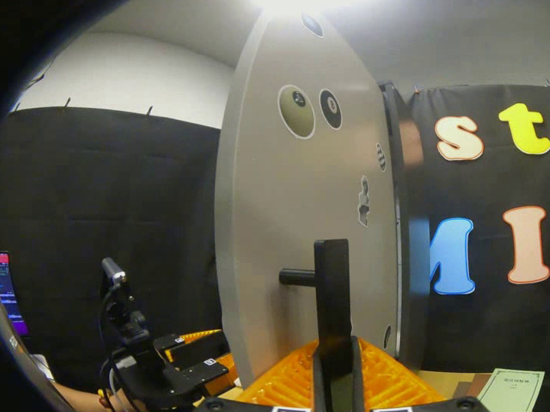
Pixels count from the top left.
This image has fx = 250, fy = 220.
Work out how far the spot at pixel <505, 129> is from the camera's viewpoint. Roughly 588 mm
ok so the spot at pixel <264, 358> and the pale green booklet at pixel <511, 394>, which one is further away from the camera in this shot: The pale green booklet at pixel <511, 394>
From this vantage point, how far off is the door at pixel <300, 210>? Roughly 149 mm
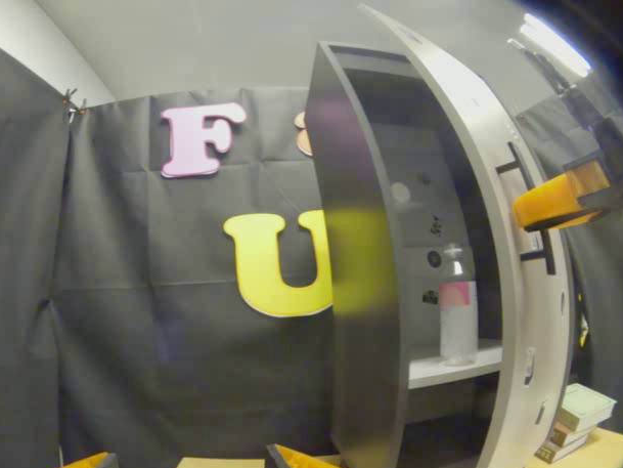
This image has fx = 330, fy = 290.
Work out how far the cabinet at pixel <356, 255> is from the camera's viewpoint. Roughly 594 mm
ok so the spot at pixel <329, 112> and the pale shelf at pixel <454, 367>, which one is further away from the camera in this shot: The spot at pixel <329, 112>
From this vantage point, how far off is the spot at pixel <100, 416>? Roughly 647 mm
